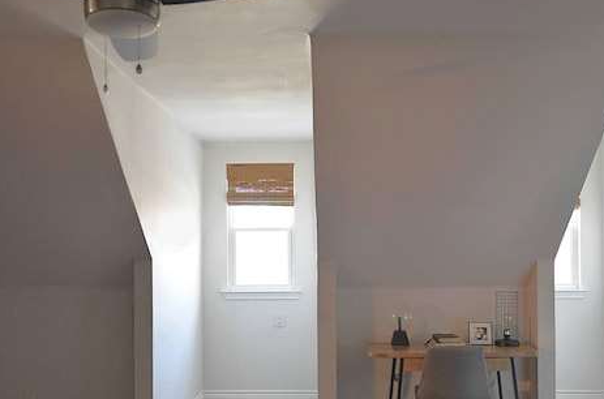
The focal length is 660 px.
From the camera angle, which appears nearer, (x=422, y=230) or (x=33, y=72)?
(x=33, y=72)

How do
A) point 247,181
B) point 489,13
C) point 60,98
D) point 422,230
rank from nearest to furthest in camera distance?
point 489,13
point 60,98
point 422,230
point 247,181

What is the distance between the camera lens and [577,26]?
3.24 metres

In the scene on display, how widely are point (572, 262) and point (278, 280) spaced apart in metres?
2.80

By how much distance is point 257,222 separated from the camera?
6.52 meters

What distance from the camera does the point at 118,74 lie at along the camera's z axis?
154 inches

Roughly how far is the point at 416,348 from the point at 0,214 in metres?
2.91

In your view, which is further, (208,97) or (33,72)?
(208,97)

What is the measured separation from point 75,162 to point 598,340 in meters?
4.98

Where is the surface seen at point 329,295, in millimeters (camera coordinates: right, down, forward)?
(185, 652, 4516)

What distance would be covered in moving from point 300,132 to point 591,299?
3127 millimetres

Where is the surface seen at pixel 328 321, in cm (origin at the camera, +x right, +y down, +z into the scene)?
(18, 83, 450)

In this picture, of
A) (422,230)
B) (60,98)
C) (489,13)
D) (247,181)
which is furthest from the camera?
(247,181)

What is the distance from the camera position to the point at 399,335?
467 cm

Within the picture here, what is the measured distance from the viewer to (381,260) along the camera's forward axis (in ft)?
15.3

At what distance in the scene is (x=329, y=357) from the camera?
4504 mm

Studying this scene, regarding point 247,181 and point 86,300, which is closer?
point 86,300

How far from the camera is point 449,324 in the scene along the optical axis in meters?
4.86

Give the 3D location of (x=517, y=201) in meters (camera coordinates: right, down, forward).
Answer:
(1.37, 0.01, 4.32)

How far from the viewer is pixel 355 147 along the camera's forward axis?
396cm

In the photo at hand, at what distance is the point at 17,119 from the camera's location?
3683 mm

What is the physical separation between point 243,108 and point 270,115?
1.06ft

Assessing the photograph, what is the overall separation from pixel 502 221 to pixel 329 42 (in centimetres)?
185
